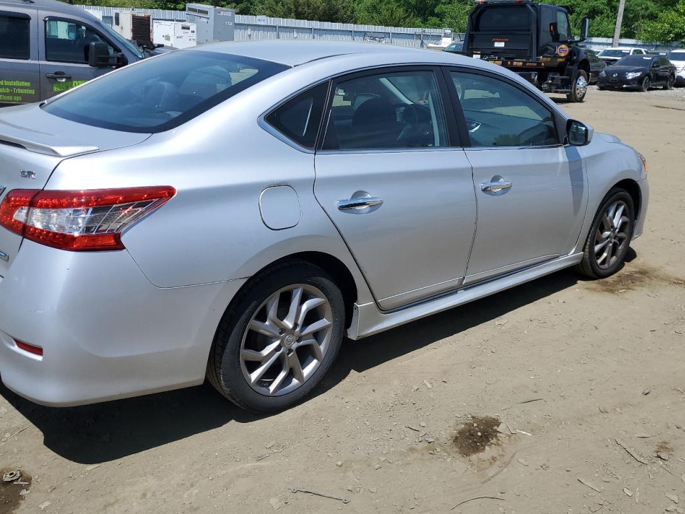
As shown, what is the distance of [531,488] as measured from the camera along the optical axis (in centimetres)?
290

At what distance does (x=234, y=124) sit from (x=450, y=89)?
4.80 feet

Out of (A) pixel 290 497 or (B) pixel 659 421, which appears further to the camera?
(B) pixel 659 421

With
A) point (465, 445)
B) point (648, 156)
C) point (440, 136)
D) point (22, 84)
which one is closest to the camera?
point (465, 445)

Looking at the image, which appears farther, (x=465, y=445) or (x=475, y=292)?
(x=475, y=292)

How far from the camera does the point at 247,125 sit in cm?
296

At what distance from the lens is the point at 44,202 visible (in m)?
2.50

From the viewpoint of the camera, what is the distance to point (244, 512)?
2.66 m

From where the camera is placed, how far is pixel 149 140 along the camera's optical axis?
2.77m

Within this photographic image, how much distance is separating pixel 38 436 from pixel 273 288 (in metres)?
1.21

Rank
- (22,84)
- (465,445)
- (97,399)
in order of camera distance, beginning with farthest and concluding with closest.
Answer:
(22,84) > (465,445) > (97,399)

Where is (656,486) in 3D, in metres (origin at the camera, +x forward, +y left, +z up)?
(2.96, -1.30, -0.95)

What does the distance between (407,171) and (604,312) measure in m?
2.08

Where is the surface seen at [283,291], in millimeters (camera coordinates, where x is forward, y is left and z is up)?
(3098, 264, -152)

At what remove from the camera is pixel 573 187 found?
457 cm

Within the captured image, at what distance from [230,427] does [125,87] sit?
70.4 inches

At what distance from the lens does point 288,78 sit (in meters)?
3.18

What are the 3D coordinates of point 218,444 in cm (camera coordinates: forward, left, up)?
(306, 54, -81)

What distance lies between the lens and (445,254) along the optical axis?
12.3ft

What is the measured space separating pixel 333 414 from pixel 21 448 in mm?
1371

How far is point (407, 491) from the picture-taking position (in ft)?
9.31

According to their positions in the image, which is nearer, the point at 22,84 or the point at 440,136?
the point at 440,136

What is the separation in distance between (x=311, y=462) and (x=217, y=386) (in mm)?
521
